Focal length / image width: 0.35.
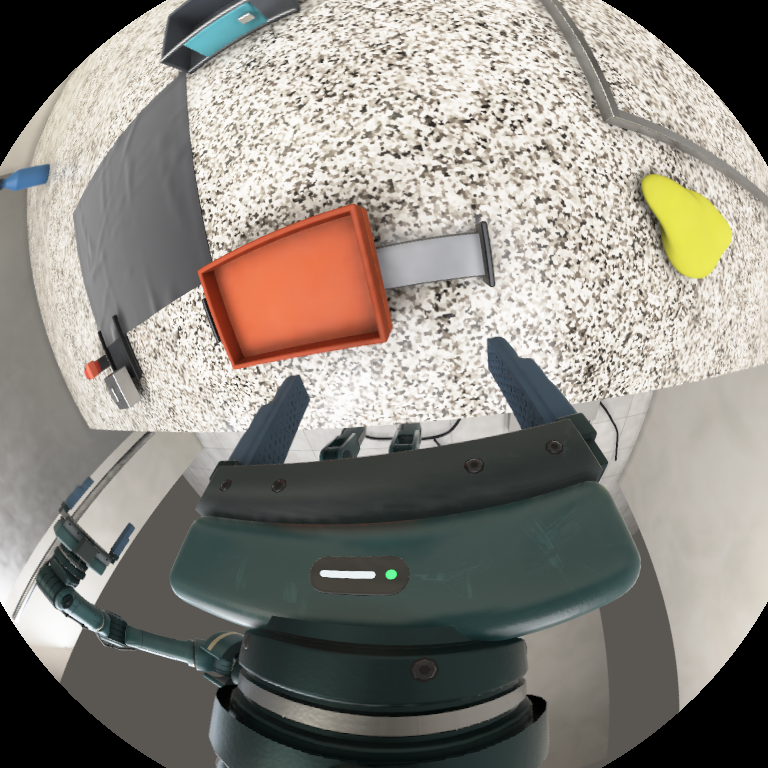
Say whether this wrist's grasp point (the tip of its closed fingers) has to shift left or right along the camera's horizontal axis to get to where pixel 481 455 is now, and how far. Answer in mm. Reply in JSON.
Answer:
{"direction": "right", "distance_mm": 18}

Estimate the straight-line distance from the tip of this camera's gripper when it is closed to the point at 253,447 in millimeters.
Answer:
86

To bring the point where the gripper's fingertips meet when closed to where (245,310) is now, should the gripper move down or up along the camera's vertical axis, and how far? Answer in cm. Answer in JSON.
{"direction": "up", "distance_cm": 5.8}

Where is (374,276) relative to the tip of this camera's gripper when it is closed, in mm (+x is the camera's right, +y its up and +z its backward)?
(-11, 65, -18)

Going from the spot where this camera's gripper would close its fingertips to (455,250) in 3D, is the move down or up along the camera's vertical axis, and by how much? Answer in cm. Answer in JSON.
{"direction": "up", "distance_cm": 9.3}

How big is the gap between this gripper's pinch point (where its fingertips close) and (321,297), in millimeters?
91

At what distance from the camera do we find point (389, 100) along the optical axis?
127 millimetres

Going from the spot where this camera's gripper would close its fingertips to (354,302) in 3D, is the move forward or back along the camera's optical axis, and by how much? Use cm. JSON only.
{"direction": "forward", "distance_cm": 4.1}

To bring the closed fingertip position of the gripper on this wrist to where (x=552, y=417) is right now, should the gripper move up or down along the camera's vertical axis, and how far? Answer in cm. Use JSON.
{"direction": "down", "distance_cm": 1.9}

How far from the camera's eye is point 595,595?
2.4 centimetres

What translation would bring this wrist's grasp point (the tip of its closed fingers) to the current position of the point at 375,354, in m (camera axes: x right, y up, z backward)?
(-0.013, 0.020, -0.094)

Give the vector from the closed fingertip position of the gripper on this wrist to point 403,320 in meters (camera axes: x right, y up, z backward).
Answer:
(0.012, 0.047, -0.073)

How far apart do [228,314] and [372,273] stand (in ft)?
0.48

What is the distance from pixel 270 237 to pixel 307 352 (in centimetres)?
9.3

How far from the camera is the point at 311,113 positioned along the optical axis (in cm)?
13.7

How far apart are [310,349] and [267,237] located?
9.3cm

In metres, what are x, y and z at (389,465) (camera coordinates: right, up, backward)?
(0.001, -0.020, -0.063)

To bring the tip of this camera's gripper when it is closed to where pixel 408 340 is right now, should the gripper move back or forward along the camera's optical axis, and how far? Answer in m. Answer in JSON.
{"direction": "forward", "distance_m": 0.082}

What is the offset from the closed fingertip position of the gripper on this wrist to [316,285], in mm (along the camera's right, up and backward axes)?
(-57, 68, -38)

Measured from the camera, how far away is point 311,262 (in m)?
0.18
